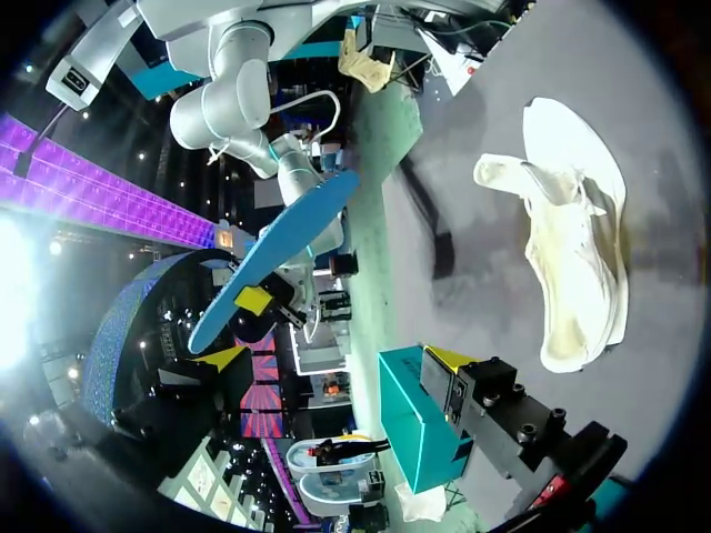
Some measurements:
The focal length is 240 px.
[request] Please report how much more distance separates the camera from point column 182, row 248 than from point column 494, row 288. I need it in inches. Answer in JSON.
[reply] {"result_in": 172.9}
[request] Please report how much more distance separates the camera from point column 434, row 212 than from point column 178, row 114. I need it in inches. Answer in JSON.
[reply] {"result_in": 11.2}
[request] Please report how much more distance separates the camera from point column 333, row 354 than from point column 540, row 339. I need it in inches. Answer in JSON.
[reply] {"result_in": 241.6}
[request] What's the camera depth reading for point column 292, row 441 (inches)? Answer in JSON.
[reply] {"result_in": 220.1}
